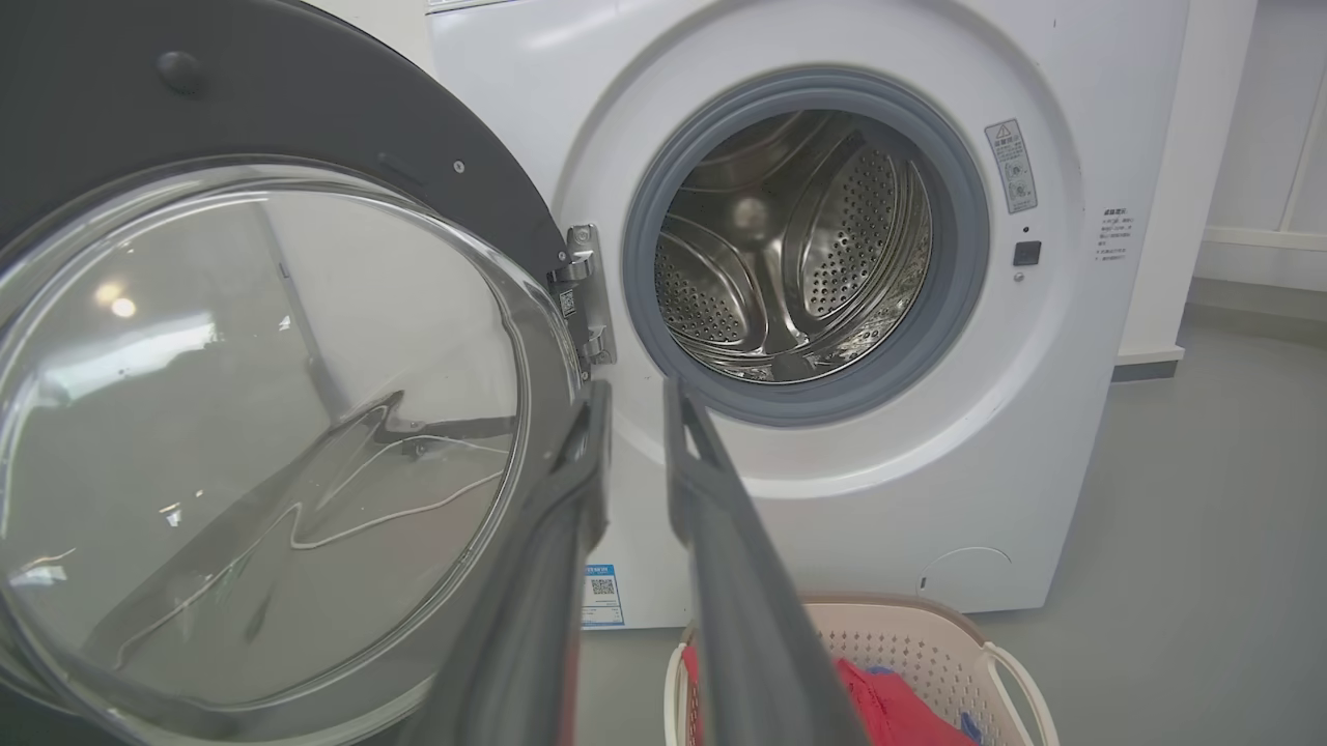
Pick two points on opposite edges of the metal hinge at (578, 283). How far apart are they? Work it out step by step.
True size ≈ 12.7 cm
Opposite edges: (570, 229), (591, 362)
Apparent size = √((591 - 570)² + (362 - 229)²) = 135 px
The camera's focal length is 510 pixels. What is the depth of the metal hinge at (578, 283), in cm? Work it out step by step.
Distance = focal length × true size / apparent size = 510 × 12.7 / 135 = 48.0 cm
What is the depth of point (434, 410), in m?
0.333
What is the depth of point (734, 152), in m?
0.769
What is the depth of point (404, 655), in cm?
32.2
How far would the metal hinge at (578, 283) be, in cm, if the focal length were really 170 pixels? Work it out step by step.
Distance = focal length × true size / apparent size = 170 × 12.7 / 135 = 16.0 cm
